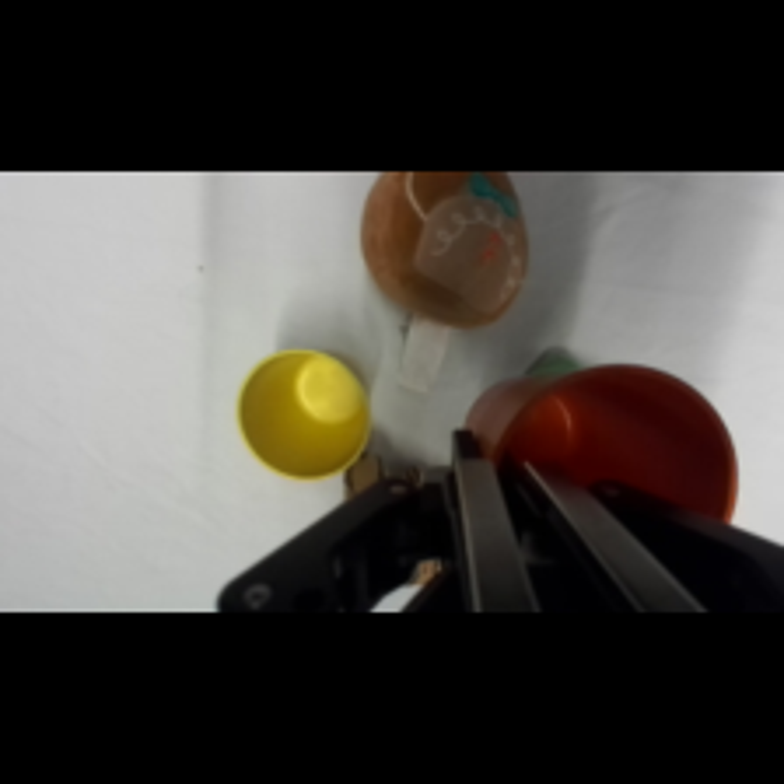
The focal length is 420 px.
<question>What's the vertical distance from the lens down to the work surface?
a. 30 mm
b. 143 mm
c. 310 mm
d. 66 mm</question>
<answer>c</answer>
